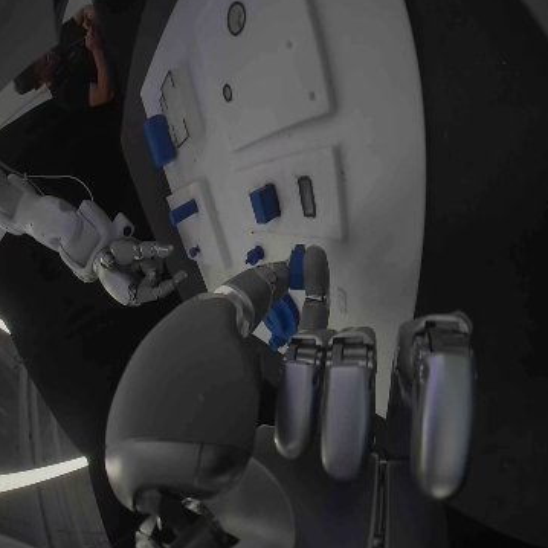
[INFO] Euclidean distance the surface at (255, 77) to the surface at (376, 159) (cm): 8.7
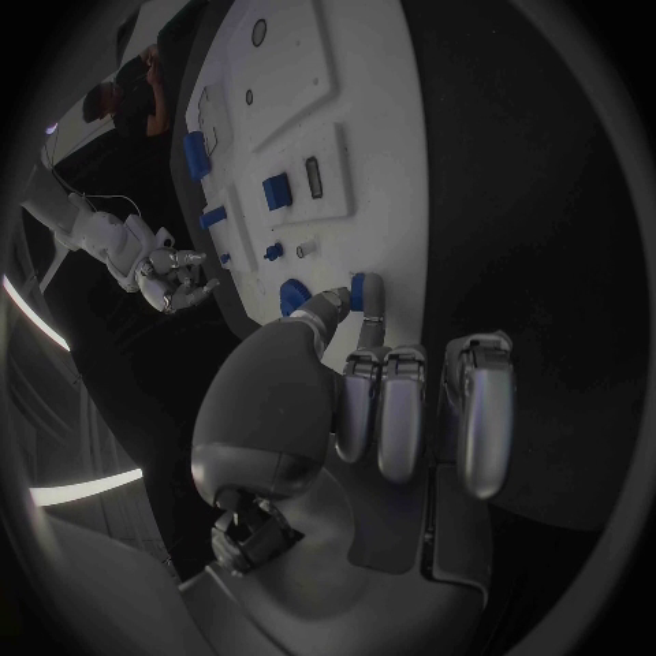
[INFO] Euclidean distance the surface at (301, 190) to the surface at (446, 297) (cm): 11.5
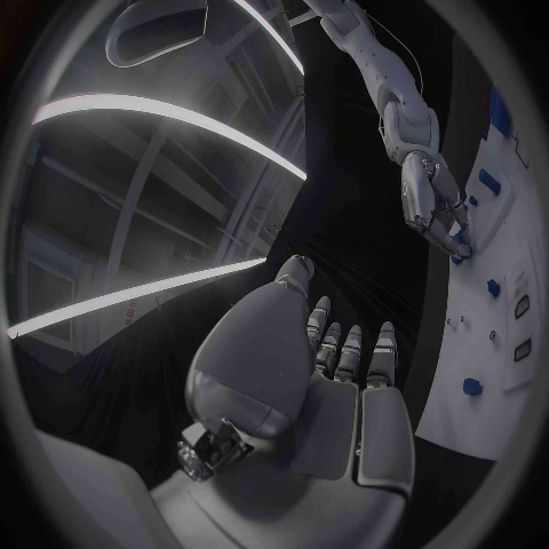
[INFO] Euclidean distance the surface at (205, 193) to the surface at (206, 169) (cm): 31.4
